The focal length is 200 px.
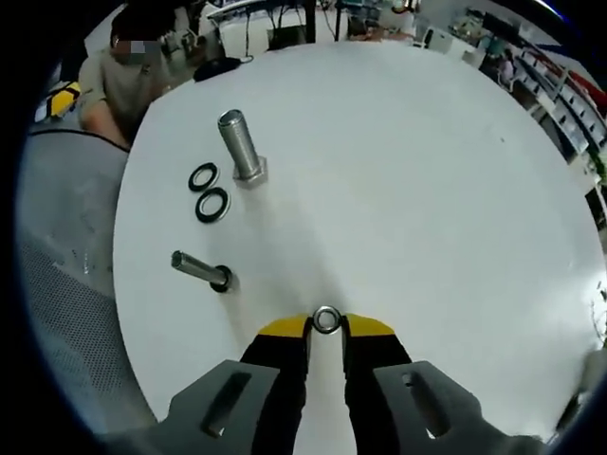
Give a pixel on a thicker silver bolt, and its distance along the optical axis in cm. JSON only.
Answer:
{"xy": [240, 147], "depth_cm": 13.0}

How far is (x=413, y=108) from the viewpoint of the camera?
0.23 meters

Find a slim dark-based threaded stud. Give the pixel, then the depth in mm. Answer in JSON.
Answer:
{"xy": [199, 269], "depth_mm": 93}

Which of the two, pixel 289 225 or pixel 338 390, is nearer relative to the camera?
pixel 338 390

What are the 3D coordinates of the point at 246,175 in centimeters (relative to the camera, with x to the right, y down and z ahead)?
(-6.1, -4.4, 15.8)

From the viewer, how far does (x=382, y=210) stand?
0.16 metres

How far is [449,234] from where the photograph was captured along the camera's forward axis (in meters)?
0.15

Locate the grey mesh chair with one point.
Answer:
(66,275)

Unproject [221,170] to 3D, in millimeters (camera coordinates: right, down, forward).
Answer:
(-97, -58, 178)

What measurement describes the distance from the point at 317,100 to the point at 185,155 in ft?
0.59

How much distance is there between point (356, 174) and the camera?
0.569ft

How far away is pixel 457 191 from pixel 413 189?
5.5cm

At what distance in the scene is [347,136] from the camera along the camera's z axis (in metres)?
0.20

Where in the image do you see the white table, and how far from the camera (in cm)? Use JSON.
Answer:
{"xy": [427, 189], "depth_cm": 16.9}

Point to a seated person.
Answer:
(119, 81)

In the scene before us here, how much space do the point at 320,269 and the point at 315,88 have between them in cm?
25.5

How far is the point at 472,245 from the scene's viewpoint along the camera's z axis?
14.5cm

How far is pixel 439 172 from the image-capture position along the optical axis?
7.00 inches

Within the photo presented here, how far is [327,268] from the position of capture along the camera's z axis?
0.458ft

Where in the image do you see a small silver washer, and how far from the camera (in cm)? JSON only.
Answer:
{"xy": [326, 319], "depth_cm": 12.3}

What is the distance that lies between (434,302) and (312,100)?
264 millimetres

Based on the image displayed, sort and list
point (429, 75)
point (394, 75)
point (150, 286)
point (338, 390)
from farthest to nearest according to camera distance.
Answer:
point (429, 75), point (394, 75), point (150, 286), point (338, 390)

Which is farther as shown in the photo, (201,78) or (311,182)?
(201,78)
